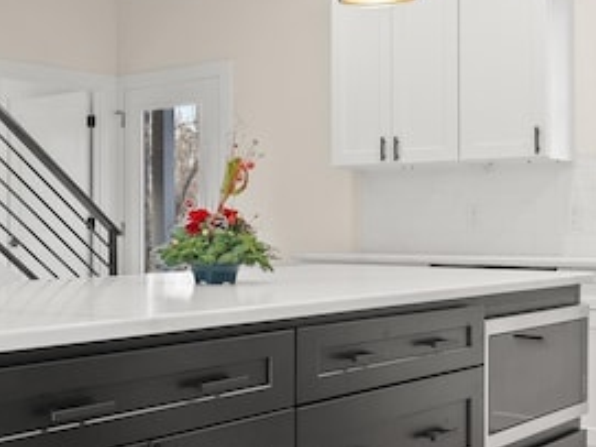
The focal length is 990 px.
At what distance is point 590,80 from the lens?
5138mm

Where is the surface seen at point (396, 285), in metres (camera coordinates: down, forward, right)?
(0.16, 2.65, 0.26)

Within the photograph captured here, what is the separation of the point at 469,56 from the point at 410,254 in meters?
1.11

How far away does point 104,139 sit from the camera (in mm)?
6989

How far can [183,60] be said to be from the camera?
22.0 ft

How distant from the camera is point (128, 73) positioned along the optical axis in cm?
704

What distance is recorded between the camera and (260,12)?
635 cm

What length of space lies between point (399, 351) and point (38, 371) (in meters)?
1.13

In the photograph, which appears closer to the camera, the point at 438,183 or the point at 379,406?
the point at 379,406

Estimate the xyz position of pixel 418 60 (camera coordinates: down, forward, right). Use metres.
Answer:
(-0.85, 5.33, 0.62)

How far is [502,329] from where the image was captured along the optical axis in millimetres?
2923

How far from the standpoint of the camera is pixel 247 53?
252 inches

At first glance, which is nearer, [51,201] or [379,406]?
[379,406]

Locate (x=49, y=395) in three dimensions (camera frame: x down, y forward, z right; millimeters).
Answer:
(281, 1571, -406)

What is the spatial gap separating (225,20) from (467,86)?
2.00 meters

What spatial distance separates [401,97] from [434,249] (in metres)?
0.87

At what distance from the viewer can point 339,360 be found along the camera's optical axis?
2.25 metres

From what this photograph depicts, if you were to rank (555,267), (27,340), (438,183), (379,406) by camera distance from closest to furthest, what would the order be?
(27,340), (379,406), (555,267), (438,183)

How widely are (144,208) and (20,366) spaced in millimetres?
5472

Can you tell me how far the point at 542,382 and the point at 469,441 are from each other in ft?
1.62

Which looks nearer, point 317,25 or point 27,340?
point 27,340

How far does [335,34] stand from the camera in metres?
5.65

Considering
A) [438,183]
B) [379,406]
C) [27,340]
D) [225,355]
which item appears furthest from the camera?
[438,183]
